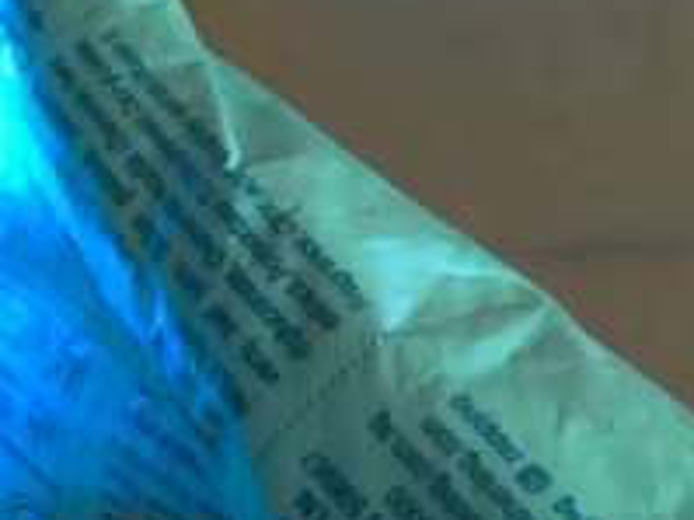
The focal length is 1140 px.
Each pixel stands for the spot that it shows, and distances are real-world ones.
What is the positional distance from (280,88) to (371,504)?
0.550ft

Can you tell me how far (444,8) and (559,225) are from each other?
5.0 centimetres

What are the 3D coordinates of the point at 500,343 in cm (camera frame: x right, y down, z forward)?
(1.1, 0.6, 7.9)

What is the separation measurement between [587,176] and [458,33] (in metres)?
0.038

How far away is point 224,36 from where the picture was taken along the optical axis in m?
0.232

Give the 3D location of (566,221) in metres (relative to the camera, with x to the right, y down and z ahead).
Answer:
(0.045, -0.008, 0.227)

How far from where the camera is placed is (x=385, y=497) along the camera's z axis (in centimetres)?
7.5

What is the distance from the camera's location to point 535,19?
20.8 cm

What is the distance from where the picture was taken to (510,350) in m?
0.078

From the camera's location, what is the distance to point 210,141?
0.089 m

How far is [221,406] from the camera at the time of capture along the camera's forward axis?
0.270 ft

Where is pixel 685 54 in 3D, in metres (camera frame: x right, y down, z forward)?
(0.063, -0.038, 0.202)

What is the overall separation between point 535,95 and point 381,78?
0.031 m

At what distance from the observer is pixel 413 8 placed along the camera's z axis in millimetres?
216

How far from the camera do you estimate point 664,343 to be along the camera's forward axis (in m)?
0.234

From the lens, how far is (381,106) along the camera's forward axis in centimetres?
22.8

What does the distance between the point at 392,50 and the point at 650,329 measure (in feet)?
0.260
